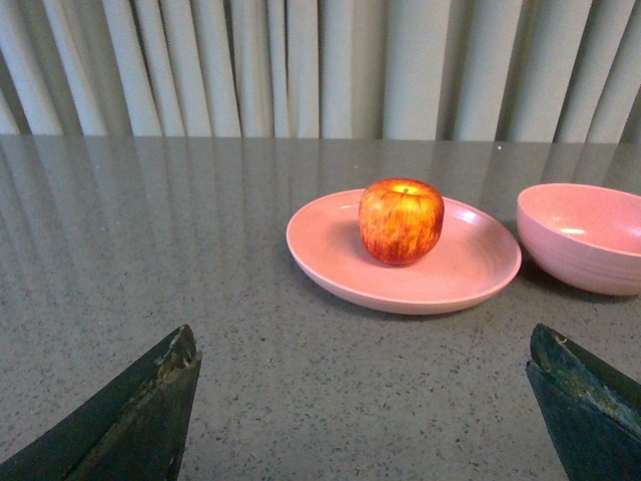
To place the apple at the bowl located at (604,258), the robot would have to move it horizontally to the right in the image.
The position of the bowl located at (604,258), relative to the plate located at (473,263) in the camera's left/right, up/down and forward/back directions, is 6.0 cm to the right, 0.6 cm up and 7.6 cm back.
